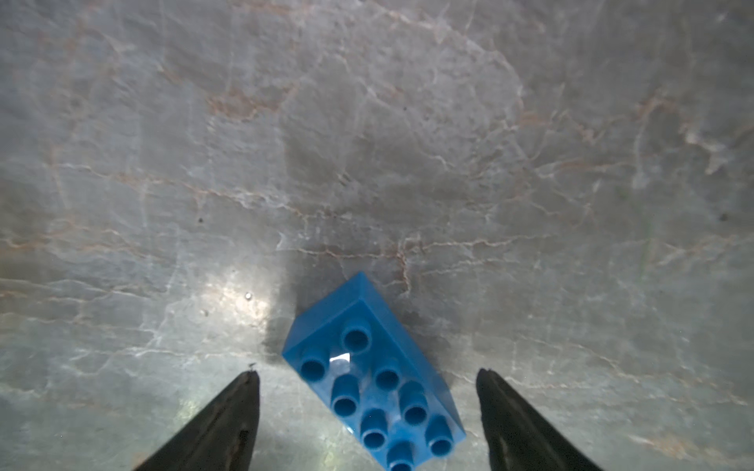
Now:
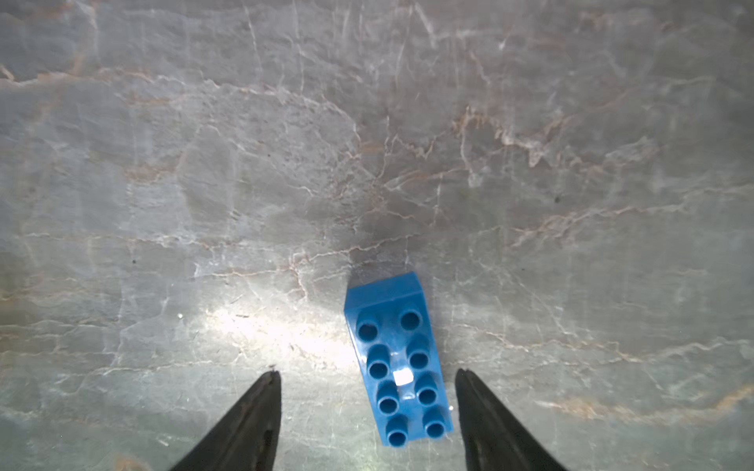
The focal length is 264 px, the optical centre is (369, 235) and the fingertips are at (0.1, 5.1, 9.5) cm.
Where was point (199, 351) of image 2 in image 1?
[263, 340]
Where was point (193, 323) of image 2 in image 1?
[262, 306]
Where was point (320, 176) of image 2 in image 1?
[462, 145]
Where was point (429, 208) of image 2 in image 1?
[579, 206]
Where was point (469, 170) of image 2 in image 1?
[637, 167]
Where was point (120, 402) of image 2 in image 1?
[151, 390]
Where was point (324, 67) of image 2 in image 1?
[503, 3]
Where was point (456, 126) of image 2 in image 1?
[639, 111]
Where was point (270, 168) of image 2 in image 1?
[402, 125]
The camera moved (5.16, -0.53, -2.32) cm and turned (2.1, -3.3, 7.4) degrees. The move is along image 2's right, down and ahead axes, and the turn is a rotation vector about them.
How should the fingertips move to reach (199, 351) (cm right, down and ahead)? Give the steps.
Same point in image 1: (263, 340)
Lens distortion: small
Corrected for the turn = (263, 340) rotated by (-2.1, 3.3, -7.4) degrees = (294, 361)
Disparity in x = 294 − 199 = 95 px
Pixels from centre = 294 − 369 = -75 px
Depth = (focal length × move right − pixels from centre × move ahead) ÷ disparity = (264 × 5.16 − (-75) × (-2.32)) ÷ 95 = (1362.24 − 174) ÷ 95 = 1188.24 ÷ 95 = 12.5 cm
Right of the camera ≈ -8.0 cm
Down from the camera ≈ 5.1 cm
Offset = (right, down, depth) − fingertips = (-8.0, 5.1, 12.5) − (0.1, 5.1, 9.5) = (-8.1, 0.0, 3.0) cm
Would the fingertips close on that exact spot? no
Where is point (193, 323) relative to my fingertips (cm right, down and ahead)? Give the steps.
Same point in image 1: (262, 306)
Lens distortion: small
Corrected for the turn = (262, 306) rotated by (-2.1, 3.3, -7.4) degrees = (289, 327)
Disparity in x = 289 − 193 = 96 px
Pixels from centre = 289 − 369 = -80 px
Depth = (focal length × move right − pixels from centre × move ahead) ÷ disparity = (264 × 5.16 − (-80) × (-2.32)) ÷ 96 = (1362.24 − 185.6) ÷ 96 = 1176.64 ÷ 96 = 12.3 cm
Right of the camera ≈ -8.2 cm
Down from the camera ≈ 3.8 cm
Offset = (right, down, depth) − fingertips = (-8.2, 3.8, 12.3) − (0.1, 5.1, 9.5) = (-8.3, -1.3, 2.8) cm
Would the fingertips close on that exact spot? no
